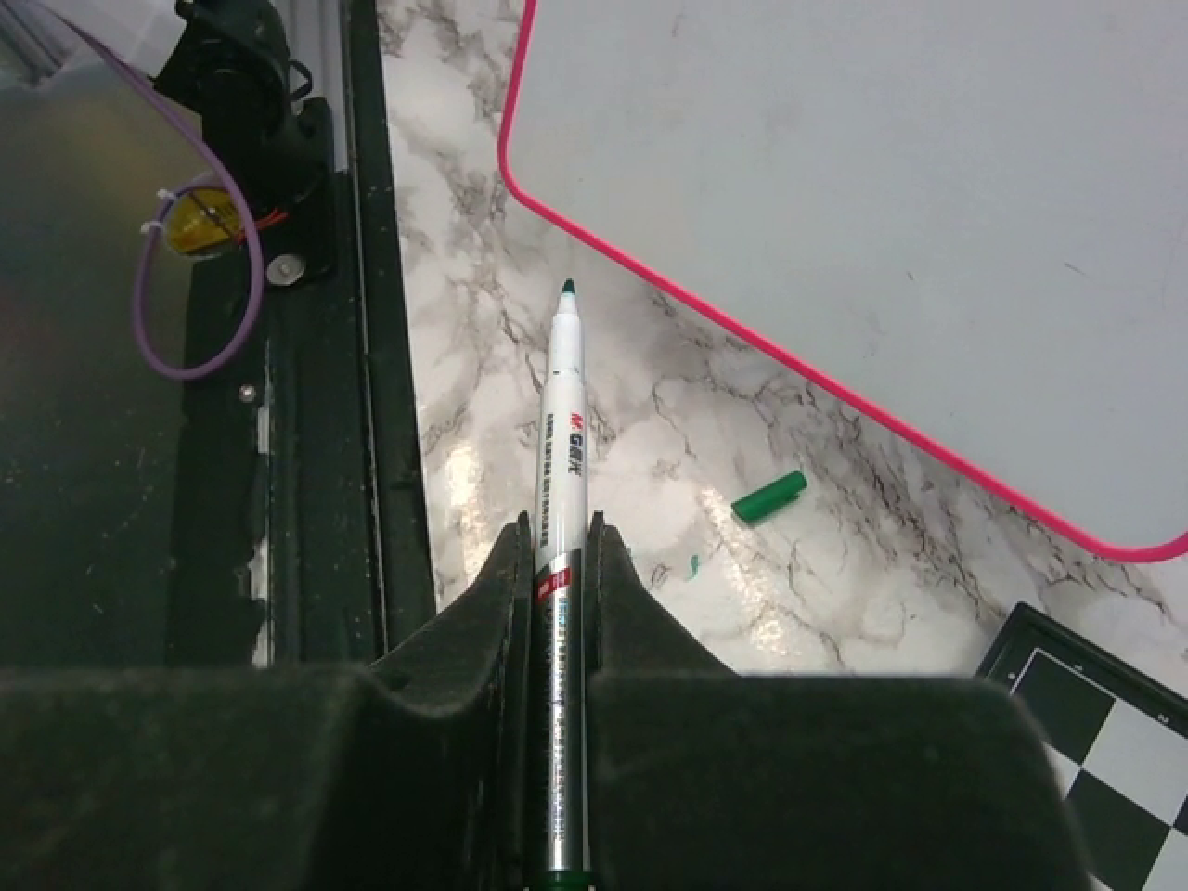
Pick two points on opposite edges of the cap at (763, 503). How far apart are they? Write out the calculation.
Physical size ≈ 4.3 cm
Endpoints: (738, 517), (807, 480)
Size in the image = sqrt((807 - 738)^2 + (517 - 480)^2) = 78 px
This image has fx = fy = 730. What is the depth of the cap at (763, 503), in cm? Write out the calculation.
Distance = focal length * physical size / size in the image = 730 * 4.3 / 78 = 40.2 cm
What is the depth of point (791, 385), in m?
0.429
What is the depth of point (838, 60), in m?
0.264
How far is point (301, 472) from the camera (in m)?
0.452
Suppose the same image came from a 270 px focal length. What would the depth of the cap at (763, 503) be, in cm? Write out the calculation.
Distance = focal length * physical size / size in the image = 270 * 4.3 / 78 = 14.9 cm
